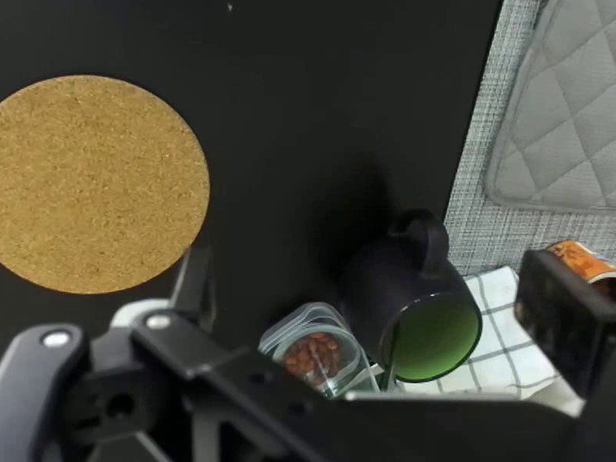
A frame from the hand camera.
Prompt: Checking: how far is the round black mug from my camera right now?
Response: About 44.7 cm from the camera.

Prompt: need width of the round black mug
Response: It measures about 10.0 cm.

